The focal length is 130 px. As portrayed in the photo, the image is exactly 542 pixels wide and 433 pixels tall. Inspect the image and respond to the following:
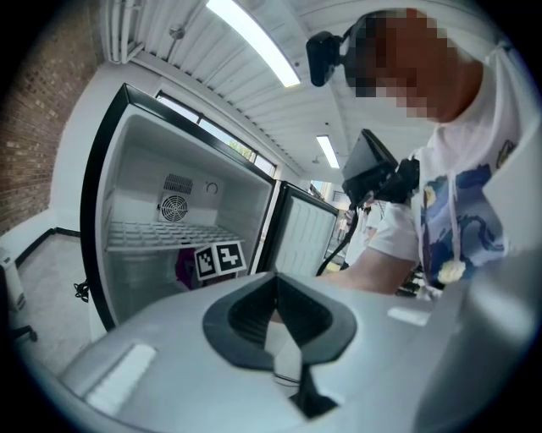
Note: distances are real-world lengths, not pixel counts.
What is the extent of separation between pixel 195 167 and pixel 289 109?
234.8cm

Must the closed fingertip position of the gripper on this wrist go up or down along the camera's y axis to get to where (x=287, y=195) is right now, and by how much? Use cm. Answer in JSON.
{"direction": "up", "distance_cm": 10.8}

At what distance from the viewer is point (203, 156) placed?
8.21 inches

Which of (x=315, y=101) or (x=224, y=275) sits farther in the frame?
(x=315, y=101)

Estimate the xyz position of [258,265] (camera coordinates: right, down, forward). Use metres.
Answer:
(-0.045, 0.156, 0.371)

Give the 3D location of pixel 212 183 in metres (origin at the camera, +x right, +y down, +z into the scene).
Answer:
(-0.208, -0.105, 0.406)

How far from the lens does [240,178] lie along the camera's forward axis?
0.335 meters

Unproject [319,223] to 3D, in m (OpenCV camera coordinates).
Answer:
(0.198, 0.040, 0.527)

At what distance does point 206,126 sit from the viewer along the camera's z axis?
218.1 cm

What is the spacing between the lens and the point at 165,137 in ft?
0.458

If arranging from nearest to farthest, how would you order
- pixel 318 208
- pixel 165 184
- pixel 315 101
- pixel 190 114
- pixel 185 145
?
1. pixel 185 145
2. pixel 165 184
3. pixel 318 208
4. pixel 315 101
5. pixel 190 114

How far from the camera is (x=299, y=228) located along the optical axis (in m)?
0.448

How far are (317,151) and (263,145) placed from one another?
1419 millimetres

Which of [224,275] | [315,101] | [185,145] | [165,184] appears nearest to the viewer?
[185,145]

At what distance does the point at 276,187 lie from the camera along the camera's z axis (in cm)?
37.9

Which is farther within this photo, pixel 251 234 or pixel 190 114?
pixel 190 114

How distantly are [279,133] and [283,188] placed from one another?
9.731 ft

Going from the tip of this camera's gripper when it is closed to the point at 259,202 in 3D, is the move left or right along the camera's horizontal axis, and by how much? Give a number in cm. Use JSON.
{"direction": "left", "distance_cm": 5.0}

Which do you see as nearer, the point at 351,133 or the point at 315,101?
the point at 315,101

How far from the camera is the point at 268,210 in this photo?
37.9cm

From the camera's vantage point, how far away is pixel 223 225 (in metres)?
0.439

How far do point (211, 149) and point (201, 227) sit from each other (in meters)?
0.273

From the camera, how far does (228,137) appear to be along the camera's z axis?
2.667 metres

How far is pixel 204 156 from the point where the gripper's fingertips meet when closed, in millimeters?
234

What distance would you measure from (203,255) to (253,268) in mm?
187

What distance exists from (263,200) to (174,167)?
0.902 feet

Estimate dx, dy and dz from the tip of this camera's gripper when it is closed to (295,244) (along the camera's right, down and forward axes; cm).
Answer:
(7.5, 5.9, 34.6)
